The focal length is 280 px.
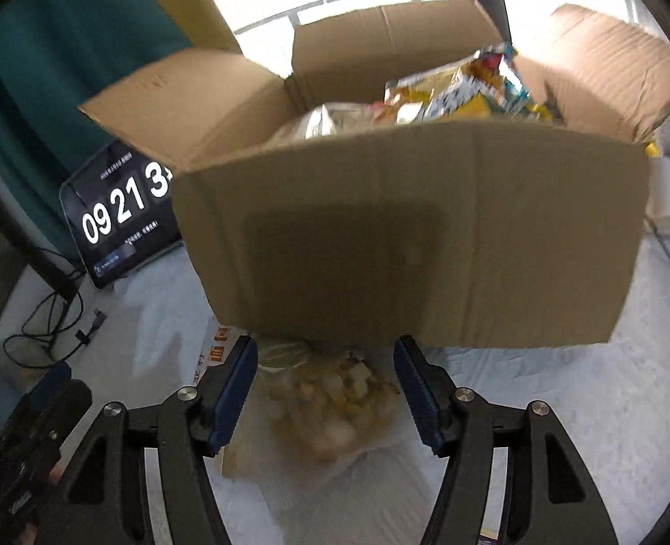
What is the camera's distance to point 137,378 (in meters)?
0.20

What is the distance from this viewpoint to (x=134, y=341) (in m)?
0.24

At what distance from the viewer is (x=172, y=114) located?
0.492 feet

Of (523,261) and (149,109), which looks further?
(149,109)

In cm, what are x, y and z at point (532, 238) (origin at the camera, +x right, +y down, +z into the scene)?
(8.3, -1.4, 9.2)

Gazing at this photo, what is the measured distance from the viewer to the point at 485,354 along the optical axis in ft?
0.49

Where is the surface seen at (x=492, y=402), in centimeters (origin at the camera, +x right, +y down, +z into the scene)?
(9.4, 7.7, 13.0)

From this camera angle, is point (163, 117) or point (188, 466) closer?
point (188, 466)

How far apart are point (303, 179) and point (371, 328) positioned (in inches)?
3.20

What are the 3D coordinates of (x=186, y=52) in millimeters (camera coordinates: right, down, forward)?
(-155, -233, 187)

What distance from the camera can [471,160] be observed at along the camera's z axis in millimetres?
86

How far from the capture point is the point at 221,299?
0.16 m

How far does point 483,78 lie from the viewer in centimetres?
13.9

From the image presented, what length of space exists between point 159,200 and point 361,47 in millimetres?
308

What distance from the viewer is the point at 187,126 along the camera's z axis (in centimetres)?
15.4

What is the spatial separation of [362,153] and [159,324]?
26.1cm

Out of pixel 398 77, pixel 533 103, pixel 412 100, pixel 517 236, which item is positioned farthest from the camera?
pixel 398 77

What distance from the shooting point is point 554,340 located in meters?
0.11

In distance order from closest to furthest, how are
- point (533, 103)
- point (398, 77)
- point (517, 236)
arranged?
point (517, 236) < point (533, 103) < point (398, 77)

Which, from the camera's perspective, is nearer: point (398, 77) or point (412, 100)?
point (412, 100)

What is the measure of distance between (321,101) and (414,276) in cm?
27.4

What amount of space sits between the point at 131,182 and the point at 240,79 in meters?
0.19

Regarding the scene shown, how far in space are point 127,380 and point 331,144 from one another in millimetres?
285
